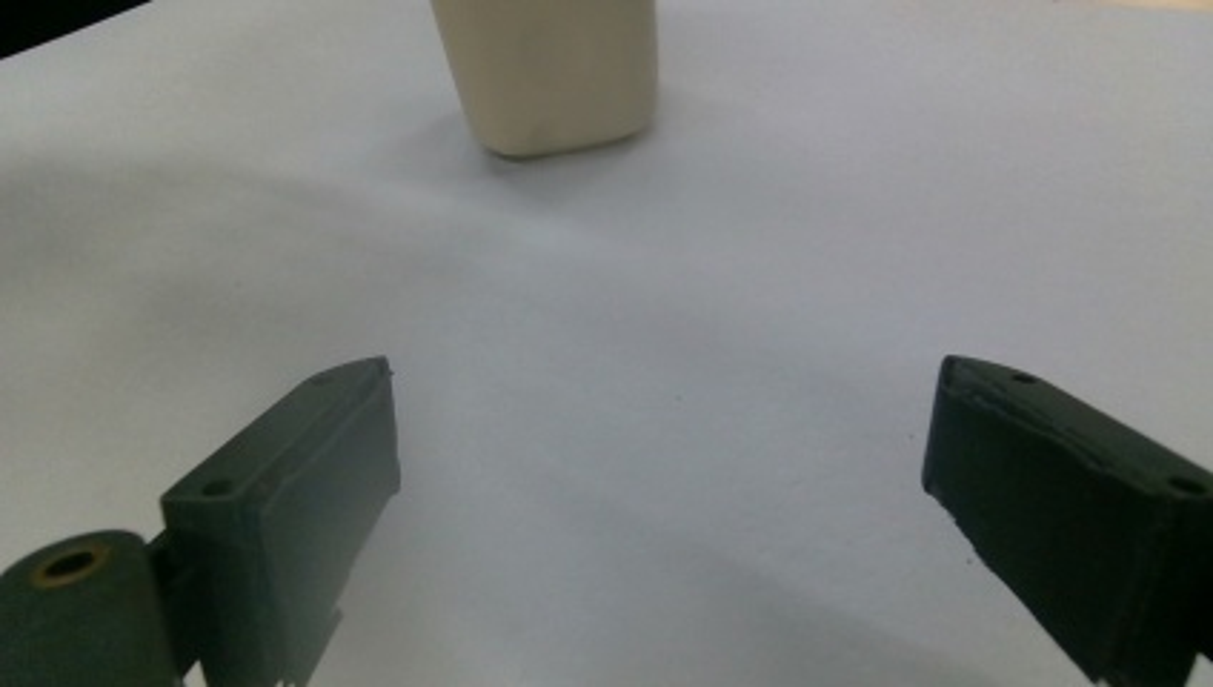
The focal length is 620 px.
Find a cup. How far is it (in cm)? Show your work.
Location: (550, 72)
Endpoints: (453, 78), (656, 78)
Size in pixels = 656 − 453 = 203 px
Physical size ≈ 7.9 cm
Depth = focal length × physical size / size in pixels = 620 × 7.9 / 203 = 24.1 cm
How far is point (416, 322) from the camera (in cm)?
20.7
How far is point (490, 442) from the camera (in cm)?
17.2
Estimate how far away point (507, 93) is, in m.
0.24
